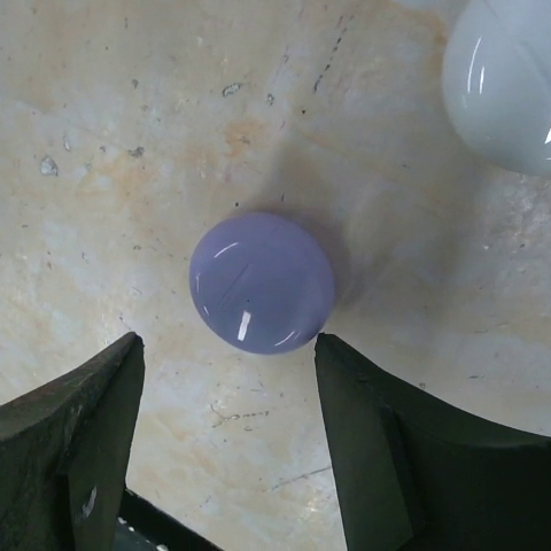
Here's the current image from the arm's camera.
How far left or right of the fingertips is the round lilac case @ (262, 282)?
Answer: 1 centimeter right
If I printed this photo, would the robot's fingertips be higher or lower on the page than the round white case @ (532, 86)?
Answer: lower
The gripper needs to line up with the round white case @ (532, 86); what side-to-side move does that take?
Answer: 6 centimeters right
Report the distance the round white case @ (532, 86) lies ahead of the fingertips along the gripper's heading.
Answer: ~1 centimeter
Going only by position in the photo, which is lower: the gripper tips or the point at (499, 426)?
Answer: the point at (499, 426)
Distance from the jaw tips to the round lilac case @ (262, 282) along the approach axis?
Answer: ~1 centimeter
